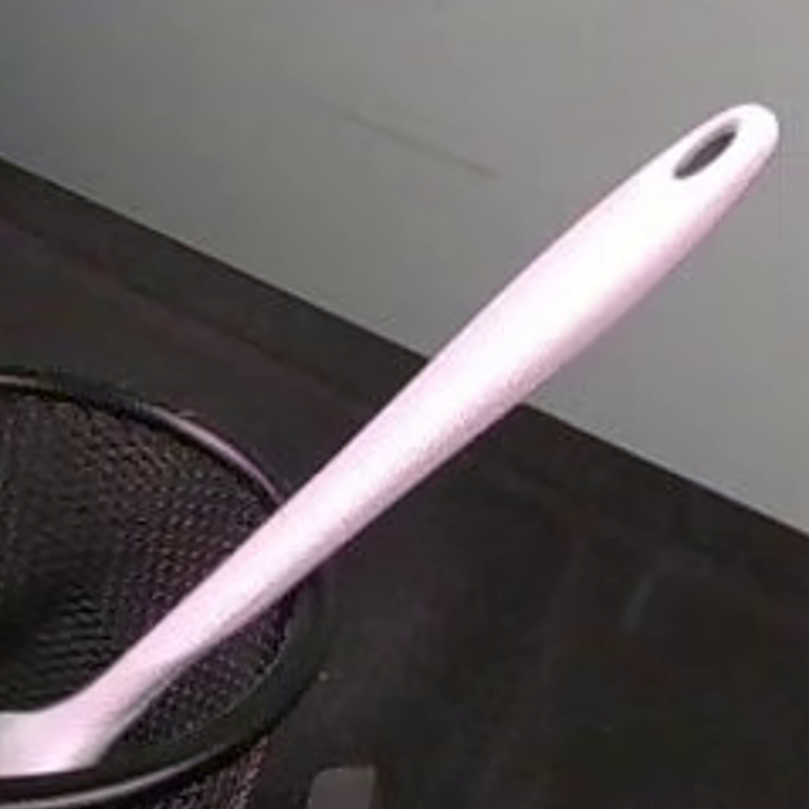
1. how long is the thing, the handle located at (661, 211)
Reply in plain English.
close to 5.1 inches
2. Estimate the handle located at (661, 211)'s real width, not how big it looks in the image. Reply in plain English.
I'd put it at 0.5 inches.
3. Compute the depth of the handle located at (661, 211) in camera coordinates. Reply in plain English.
Around 7.2 inches.
